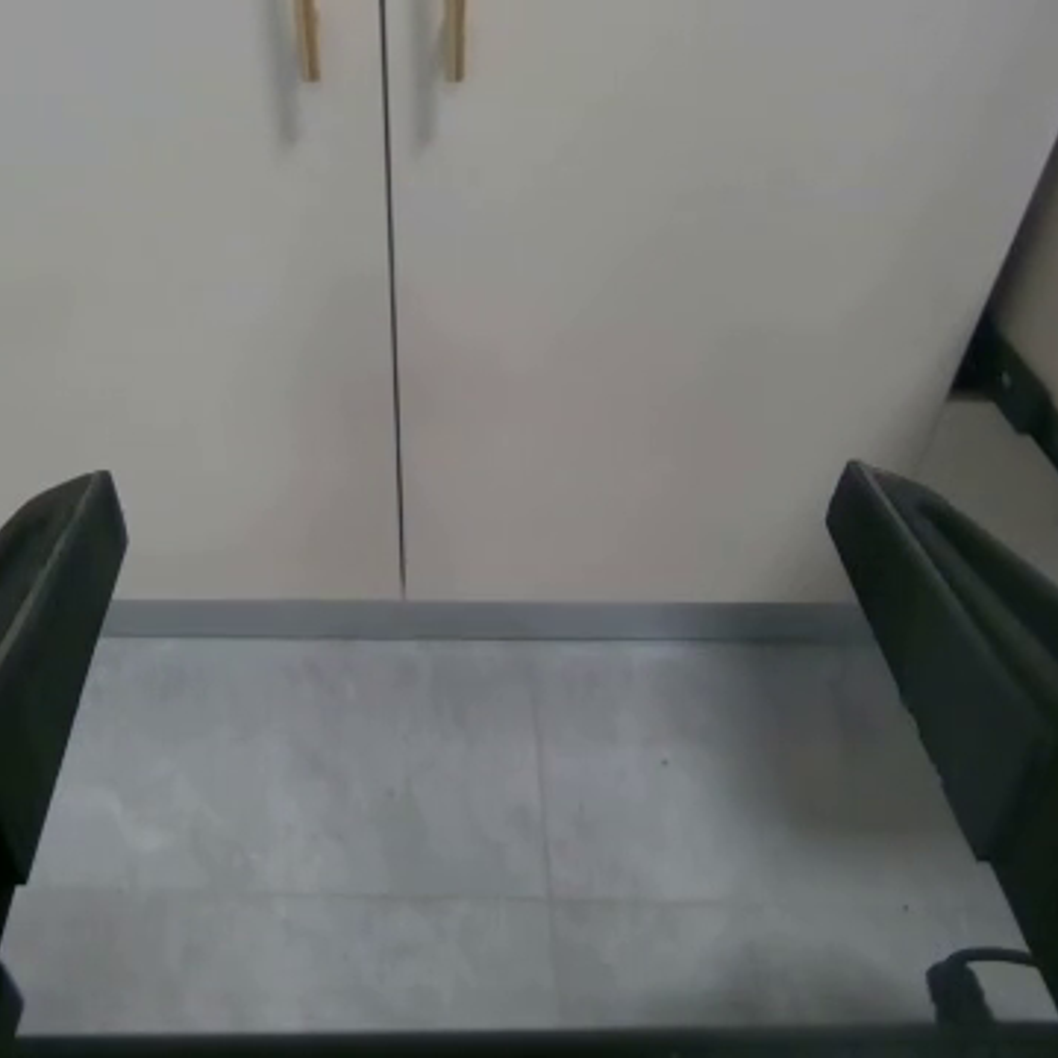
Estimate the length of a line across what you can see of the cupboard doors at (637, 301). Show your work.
Real size ≈ 41.3 cm
Endpoints: (398, 301), (983, 301)
Size in pixels = 983 - 398 = 585 px
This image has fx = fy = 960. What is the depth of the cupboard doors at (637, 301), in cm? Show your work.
Depth = focal length · real size / size in pixels = 960 · 41.3 / 585 = 67.8 cm
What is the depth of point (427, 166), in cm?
61.0
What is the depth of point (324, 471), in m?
0.787
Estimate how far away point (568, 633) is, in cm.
99.6
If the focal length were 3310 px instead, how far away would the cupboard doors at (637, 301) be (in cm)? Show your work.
Depth = focal length · real size / size in pixels = 3310 · 41.3 / 585 = 233.7 cm
